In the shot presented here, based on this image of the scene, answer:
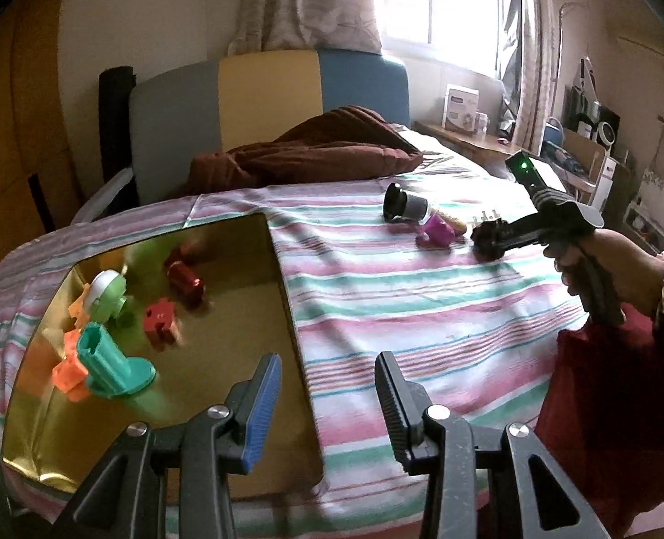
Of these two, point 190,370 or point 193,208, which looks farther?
point 193,208

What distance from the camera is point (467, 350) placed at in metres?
0.223

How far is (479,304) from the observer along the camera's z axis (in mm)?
275

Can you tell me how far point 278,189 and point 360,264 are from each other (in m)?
0.261

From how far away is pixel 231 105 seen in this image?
32.77 inches

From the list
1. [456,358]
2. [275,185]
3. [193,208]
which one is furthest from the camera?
[275,185]

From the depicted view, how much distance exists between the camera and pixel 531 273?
327mm

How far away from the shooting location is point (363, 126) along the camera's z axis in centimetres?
62.3

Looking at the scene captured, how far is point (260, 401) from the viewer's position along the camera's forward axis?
82 millimetres

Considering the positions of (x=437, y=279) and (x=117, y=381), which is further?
(x=437, y=279)

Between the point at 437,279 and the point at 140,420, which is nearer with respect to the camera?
the point at 140,420

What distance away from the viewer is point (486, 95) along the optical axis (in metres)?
1.248

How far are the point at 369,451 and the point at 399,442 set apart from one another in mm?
109

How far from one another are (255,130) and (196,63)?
0.388 metres

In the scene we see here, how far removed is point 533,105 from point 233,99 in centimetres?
160.0

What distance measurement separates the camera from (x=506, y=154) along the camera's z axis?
0.948m

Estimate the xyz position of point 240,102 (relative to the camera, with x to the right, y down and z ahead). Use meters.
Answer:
(-0.323, -0.603, 0.837)

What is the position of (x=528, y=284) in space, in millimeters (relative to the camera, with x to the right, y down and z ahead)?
(262, 16, 307)

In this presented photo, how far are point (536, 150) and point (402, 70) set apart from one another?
3.269 feet

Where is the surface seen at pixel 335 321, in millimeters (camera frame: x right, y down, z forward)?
(3, 46, 246)

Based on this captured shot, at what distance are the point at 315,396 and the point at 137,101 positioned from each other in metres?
1.161

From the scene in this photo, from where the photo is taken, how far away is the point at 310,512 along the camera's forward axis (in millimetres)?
125

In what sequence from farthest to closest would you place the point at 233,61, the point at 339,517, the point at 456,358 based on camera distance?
the point at 233,61
the point at 456,358
the point at 339,517
